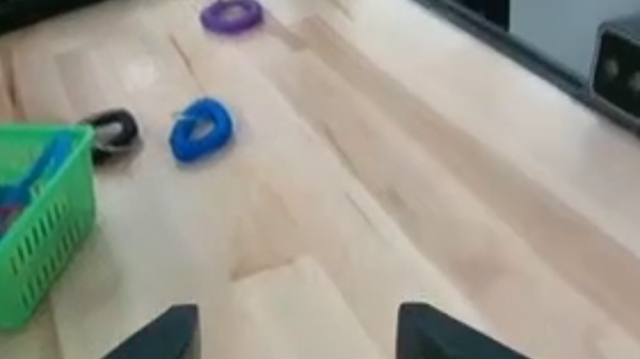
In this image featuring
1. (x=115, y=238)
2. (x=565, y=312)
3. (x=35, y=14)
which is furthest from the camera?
(x=35, y=14)

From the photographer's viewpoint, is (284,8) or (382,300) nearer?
(382,300)

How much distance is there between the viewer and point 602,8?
230.6 centimetres

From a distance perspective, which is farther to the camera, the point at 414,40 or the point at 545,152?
the point at 414,40

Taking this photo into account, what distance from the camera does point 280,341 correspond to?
1.075 ft

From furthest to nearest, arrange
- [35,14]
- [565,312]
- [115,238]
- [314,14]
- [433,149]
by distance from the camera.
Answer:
[35,14] → [314,14] → [433,149] → [115,238] → [565,312]

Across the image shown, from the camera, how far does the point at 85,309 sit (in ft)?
1.172

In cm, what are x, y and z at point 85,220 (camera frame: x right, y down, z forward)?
(-13.0, 2.3, 39.7)

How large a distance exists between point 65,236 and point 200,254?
0.072 metres

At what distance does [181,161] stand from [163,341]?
0.372 metres

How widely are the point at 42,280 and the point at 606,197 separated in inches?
11.16

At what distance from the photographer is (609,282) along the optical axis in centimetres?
33.5

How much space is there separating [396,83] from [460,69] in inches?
1.66

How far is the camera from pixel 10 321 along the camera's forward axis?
1.126 ft

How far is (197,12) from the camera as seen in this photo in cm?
63.6

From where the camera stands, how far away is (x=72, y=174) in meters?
0.372

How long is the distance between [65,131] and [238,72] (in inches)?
6.90

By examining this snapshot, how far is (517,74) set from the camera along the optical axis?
1.589 ft

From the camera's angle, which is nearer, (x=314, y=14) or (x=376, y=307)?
(x=376, y=307)

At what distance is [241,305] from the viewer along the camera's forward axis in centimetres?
34.9

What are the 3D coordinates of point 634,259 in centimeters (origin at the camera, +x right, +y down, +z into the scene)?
(13.8, 3.6, 34.5)

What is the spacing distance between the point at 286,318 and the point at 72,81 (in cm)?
32.0

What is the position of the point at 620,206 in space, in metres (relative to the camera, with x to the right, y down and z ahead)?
(0.143, 0.014, 0.374)
